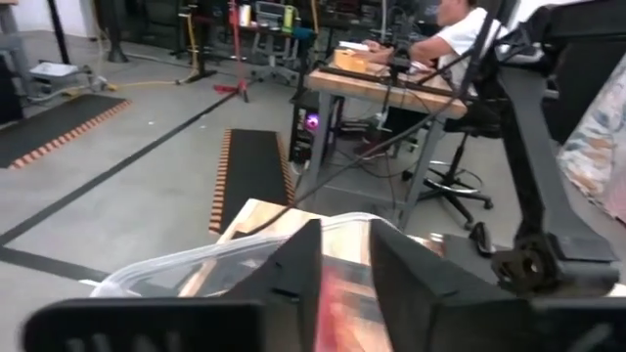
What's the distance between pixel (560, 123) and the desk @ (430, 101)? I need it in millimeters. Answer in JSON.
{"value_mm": 3027}
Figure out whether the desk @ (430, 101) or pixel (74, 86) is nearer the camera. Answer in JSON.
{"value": "desk @ (430, 101)"}
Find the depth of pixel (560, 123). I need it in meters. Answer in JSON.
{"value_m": 3.418}
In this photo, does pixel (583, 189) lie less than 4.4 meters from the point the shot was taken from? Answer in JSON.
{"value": true}
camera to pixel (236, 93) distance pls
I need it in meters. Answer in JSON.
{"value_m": 3.662}
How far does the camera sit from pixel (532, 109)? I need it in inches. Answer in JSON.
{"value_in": 15.9}
